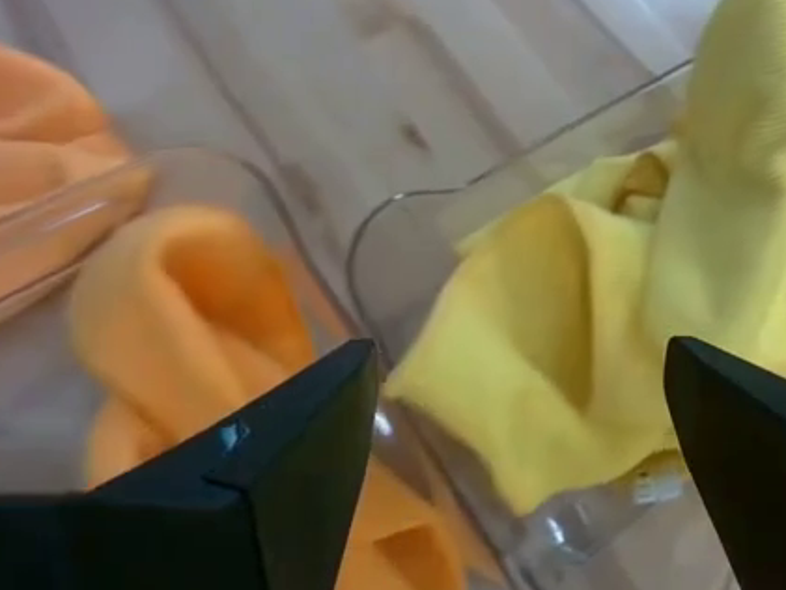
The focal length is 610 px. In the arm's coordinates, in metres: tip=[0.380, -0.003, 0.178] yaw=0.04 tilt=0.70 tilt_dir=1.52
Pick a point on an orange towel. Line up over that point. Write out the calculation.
Orange towel: at (0, 137)
Spot straight below the gripper: (494, 418)
Offset right in the image ≈ -0.223 m
Offset up in the image ≈ 0.130 m
Image right, in the arm's axes = (cos(yaw), sin(yaw)) = (cos(0.04), sin(0.04)) = (0.999, 0.040)
Image up, in the arm's axes = (-sin(yaw), cos(yaw)) = (-0.040, 0.999)
Move = offset right × image right + offset up × image up = -0.223 × (0.999, 0.040) + 0.130 × (-0.040, 0.999) = (-0.228, 0.121) m
Goal = tip + move = (0.380, -0.003) + (-0.228, 0.121) = (0.152, 0.118) m
Distance to move = √((-0.228)² + 0.121²) = 0.258 m
Lined up already (within 0.02 m)? 0.258 ≥ 0.02, so no
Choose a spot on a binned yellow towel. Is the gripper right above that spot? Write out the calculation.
Binned yellow towel: at (727, 236)
Spot straight below the gripper: (494, 418)
Offset right in the image ≈ 0.079 m
Offset up in the image ≈ 0.061 m
Image right, in the arm's axes = (cos(yaw), sin(yaw)) = (cos(0.04), sin(0.04)) = (0.999, 0.040)
Image up, in the arm's axes = (-sin(yaw), cos(yaw)) = (-0.040, 0.999)
Move = offset right × image right + offset up × image up = 0.079 × (0.999, 0.040) + 0.061 × (-0.040, 0.999) = (0.076, 0.064) m
Goal = tip + move = (0.380, -0.003) + (0.076, 0.064) = (0.456, 0.061) m
Distance to move = √(0.076² + 0.064²) = 0.099 m
Lined up (within 0.02 m)? 0.099 ≥ 0.02, so no
